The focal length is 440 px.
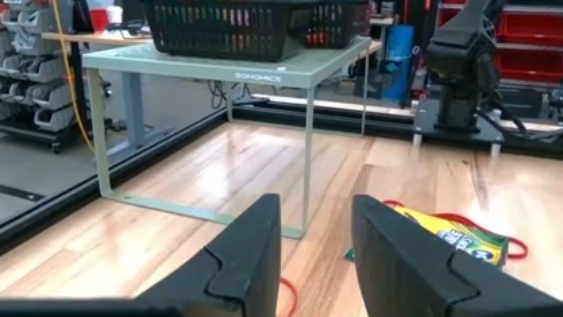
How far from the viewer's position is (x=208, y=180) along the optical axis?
520mm

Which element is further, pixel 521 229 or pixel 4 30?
pixel 4 30

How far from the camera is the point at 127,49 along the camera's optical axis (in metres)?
0.44

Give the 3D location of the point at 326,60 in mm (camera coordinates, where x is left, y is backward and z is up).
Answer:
(-42, -414, 94)

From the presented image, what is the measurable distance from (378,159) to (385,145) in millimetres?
60

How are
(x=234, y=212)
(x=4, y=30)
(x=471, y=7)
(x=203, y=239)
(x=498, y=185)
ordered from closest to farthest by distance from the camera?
(x=203, y=239) < (x=234, y=212) < (x=498, y=185) < (x=471, y=7) < (x=4, y=30)

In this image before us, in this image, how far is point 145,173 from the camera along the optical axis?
0.53 metres

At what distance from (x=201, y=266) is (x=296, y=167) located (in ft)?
1.61

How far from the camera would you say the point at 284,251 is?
38.3 centimetres

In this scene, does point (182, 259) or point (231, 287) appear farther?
point (182, 259)

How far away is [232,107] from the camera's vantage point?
0.75 m

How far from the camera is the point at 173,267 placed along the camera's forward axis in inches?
14.09

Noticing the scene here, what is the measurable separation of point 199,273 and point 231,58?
355mm

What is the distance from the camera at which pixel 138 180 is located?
0.52 metres

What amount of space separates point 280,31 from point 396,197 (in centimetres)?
22.9

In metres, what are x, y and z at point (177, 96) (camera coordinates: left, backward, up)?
(0.900, -3.757, 0.539)

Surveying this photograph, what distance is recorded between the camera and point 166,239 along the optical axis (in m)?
0.40

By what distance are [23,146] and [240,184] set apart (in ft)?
9.19

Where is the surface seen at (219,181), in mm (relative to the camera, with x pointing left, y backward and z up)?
(73, -517, -27)

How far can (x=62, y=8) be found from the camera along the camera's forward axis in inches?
89.04

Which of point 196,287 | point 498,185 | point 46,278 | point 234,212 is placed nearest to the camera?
point 196,287

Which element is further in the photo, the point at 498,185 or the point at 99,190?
the point at 498,185

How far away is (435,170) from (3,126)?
2.98 meters
